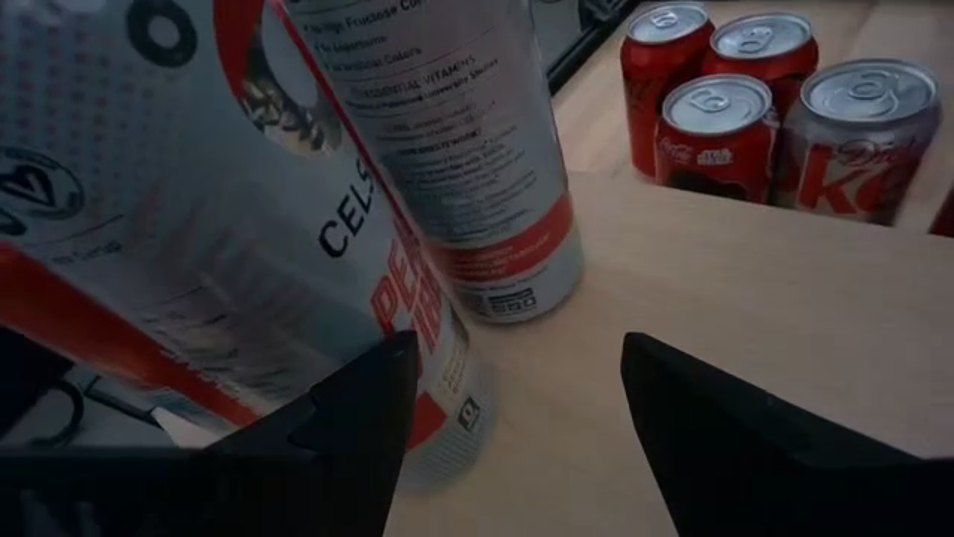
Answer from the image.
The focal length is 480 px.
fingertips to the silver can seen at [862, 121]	22.5 cm.
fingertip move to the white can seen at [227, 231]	4.8 cm to the left, 3.6 cm up, 2.7 cm back.
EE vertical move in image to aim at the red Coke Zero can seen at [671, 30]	Up.
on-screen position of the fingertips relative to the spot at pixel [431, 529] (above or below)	Above.
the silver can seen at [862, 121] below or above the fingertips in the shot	Above.
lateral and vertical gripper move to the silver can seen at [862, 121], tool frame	17.0 cm to the right, 4.6 cm up.
